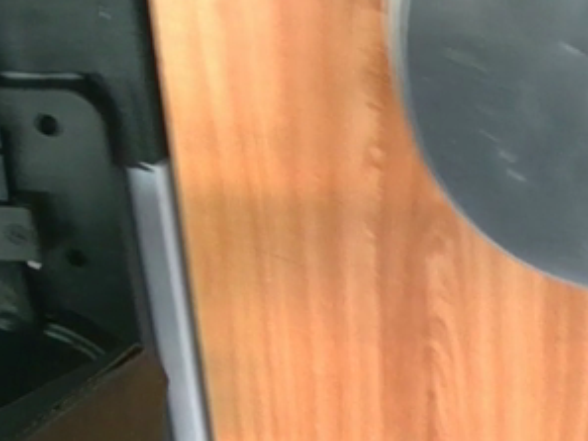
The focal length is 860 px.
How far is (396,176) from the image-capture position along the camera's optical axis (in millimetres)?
241

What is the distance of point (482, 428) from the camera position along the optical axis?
0.907 feet

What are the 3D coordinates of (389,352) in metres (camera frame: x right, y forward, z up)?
(0.031, 0.268, -0.042)

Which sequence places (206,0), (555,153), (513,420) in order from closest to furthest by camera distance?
(555,153) → (206,0) → (513,420)

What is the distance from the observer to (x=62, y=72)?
0.788ft

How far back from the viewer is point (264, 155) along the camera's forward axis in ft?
0.803

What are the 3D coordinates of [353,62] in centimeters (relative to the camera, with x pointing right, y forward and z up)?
(1.7, 22.8, 4.2)

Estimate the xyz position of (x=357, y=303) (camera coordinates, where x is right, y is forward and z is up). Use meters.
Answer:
(0.020, 0.262, -0.026)

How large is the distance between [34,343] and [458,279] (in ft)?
0.409

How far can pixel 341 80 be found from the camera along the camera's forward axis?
231 millimetres

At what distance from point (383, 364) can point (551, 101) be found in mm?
163

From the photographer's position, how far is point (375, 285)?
0.258 metres

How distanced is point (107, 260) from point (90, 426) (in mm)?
140

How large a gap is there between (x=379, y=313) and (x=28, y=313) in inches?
4.11

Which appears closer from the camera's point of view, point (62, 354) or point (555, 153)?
point (555, 153)

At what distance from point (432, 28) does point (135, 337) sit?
17.2 centimetres

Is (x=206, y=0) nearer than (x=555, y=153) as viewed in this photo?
No

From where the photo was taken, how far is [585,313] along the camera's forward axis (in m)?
0.250

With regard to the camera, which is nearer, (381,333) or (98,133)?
(98,133)

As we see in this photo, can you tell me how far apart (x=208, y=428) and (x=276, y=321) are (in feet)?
0.170

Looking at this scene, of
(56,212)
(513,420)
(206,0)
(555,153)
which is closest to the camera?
(555,153)

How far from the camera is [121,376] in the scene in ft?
0.434

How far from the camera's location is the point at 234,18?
229 mm
